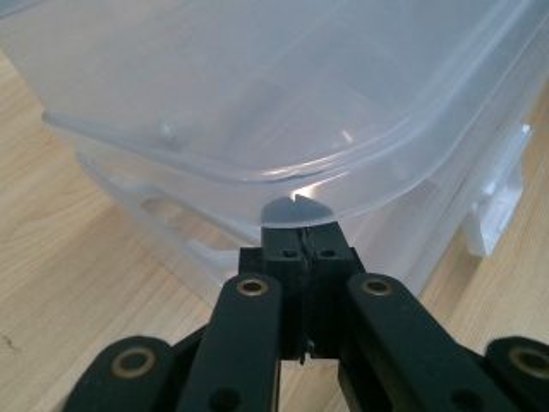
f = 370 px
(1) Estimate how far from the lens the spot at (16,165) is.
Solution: About 29.2 centimetres
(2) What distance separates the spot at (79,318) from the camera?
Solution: About 24.0 centimetres
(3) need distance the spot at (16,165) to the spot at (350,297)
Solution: About 32.0 centimetres
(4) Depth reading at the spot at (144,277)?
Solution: About 25.9 centimetres
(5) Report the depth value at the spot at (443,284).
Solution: About 27.9 centimetres
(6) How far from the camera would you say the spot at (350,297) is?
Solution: About 7.2 centimetres
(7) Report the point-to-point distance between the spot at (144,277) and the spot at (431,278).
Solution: About 20.8 centimetres
